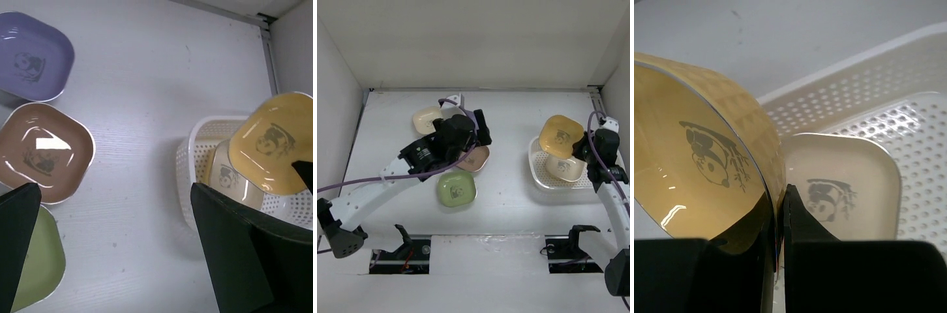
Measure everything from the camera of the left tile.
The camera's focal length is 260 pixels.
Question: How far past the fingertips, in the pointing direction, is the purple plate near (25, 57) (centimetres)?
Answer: Measured along the approach axis, the fingertips are short of the purple plate near (25, 57) by 33.6 cm.

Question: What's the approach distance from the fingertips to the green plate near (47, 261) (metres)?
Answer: For the fingertips to be even with the green plate near (47, 261), the arm must advance 0.045 m.

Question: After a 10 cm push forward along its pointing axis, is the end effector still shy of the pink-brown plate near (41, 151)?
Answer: yes

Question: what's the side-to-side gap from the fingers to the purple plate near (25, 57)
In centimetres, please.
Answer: Centering the tool tip on the purple plate near (25, 57) calls for a sideways translation of 16.6 cm to the left.

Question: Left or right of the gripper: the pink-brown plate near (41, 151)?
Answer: The pink-brown plate near (41, 151) lies to the gripper's left.

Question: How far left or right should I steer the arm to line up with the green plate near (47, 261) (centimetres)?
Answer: The left-right offset of the green plate near (47, 261) with respect to the end effector is 11.2 cm to the left.

